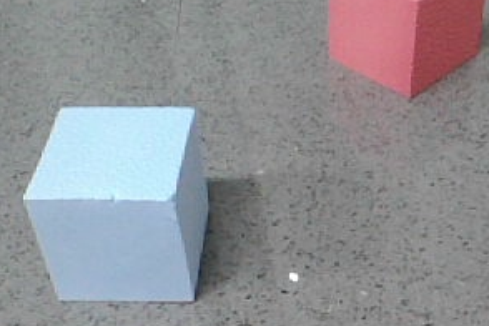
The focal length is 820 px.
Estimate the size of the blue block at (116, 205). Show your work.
Physical size ≈ 8.3 cm
Edge pixels: (116, 107), (116, 300)
Apparent size = 300 - 107 = 193 px
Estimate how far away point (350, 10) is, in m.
0.45
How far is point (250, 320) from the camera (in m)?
0.34
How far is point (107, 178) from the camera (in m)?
0.32
